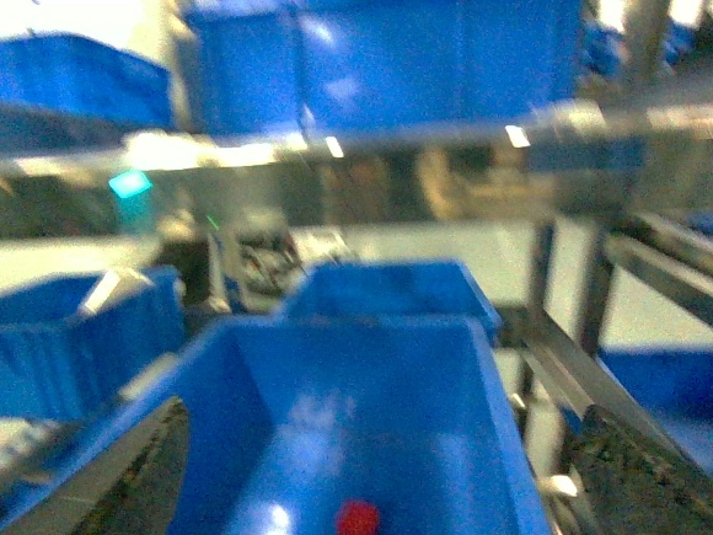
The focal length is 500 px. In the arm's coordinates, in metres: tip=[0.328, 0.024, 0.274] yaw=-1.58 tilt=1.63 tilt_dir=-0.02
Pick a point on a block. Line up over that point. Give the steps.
Block: pixel (358, 530)
Going straight down, the gripper lands: below the image
Gap right in the image ≈ -0.023 m
Gap up in the image ≈ 0.257 m
Image right, in the arm's axes = (cos(yaw), sin(yaw)) = (cos(-1.58), sin(-1.58)) = (-0.009, -1.000)
Image up, in the arm's axes = (-sin(yaw), cos(yaw)) = (1.000, -0.009)
Move = gap right * image right + gap up * image up = -0.023 * (-0.009, -1.000) + 0.257 * (1.000, -0.009) = (0.257, 0.021) m
Target = tip + move = (0.328, 0.024) + (0.257, 0.021) = (0.585, 0.045) m
Length of the move = sqrt(0.257^2 + 0.021^2) = 0.258 m
Lined up before moving (within 0.02 m)? 0.258 >= 0.02, so no
